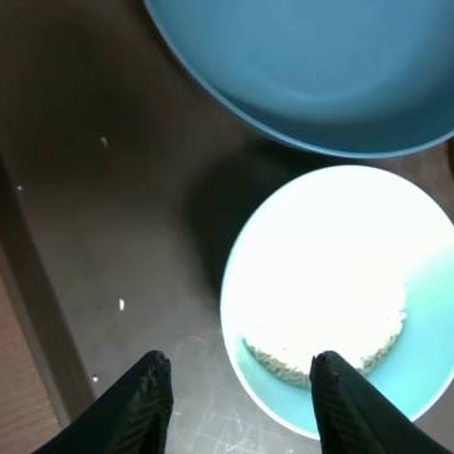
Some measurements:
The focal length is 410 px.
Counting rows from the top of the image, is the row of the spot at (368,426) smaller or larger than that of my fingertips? Larger.
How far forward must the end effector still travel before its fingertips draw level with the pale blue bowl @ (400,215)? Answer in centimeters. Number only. 10.8
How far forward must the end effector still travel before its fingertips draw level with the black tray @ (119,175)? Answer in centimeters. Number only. 12.4
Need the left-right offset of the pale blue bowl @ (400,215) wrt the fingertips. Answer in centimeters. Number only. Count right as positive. 7.8
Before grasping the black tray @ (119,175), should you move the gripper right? No.
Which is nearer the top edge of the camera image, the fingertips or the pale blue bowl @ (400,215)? The pale blue bowl @ (400,215).
